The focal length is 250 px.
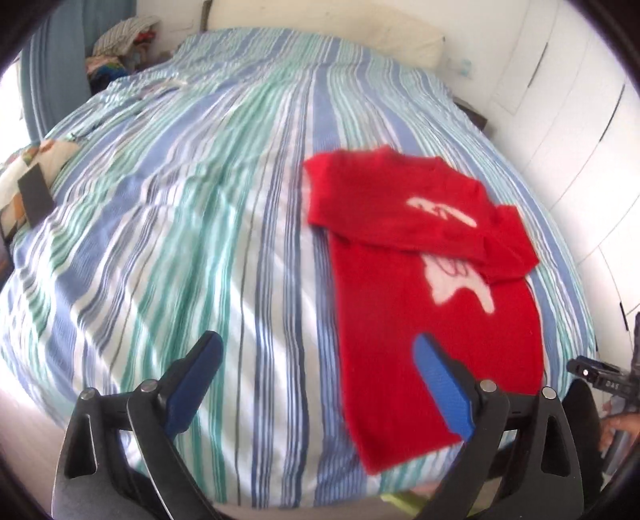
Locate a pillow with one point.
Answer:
[400,44]

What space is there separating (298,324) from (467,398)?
0.570 ft

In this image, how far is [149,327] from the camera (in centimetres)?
18.3

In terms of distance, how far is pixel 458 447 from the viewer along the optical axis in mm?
175

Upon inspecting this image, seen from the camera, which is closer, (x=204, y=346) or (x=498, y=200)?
(x=204, y=346)

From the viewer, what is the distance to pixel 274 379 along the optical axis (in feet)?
0.613

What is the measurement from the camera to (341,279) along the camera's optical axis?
0.830 ft

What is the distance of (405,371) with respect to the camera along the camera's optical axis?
20.5 cm

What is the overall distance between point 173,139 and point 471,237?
0.547 metres

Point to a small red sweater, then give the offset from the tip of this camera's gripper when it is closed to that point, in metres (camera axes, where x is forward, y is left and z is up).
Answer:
(408, 304), offset (0.119, -0.099, -0.009)

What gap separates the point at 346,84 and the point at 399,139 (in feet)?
1.744

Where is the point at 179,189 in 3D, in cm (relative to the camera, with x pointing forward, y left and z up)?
(28.9, 18.8, 10.2)

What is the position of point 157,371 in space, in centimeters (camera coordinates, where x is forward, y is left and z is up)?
(16.3, 13.4, -9.0)

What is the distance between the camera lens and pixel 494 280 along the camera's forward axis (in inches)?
11.70

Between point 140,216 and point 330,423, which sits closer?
point 330,423

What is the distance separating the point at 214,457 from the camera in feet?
0.451

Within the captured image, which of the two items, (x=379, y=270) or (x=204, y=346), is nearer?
(x=204, y=346)

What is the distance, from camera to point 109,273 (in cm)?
20.1

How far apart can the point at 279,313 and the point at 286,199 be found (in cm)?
15.7
